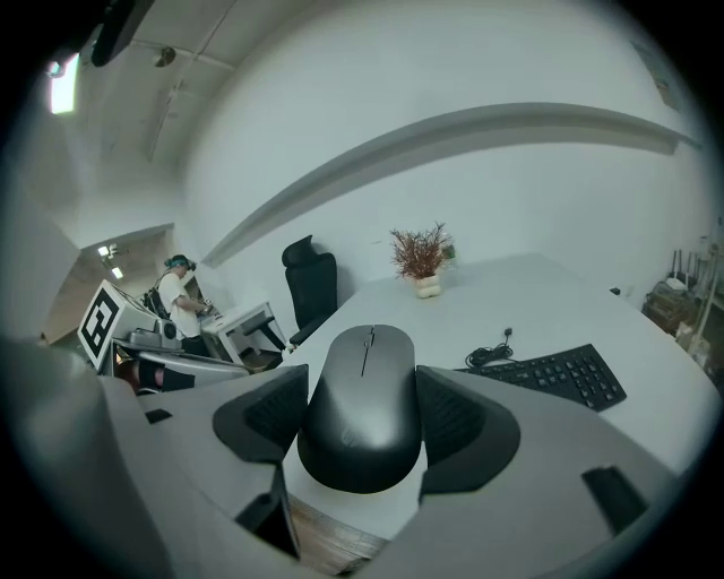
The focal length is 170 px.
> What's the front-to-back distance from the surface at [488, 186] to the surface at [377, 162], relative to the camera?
16.9 cm
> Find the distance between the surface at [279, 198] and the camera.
104.4 cm
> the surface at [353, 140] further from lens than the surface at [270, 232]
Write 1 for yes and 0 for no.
0
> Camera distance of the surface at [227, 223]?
127.9 cm
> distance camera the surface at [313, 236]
114.9 cm
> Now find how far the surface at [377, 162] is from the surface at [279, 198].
69.1 cm
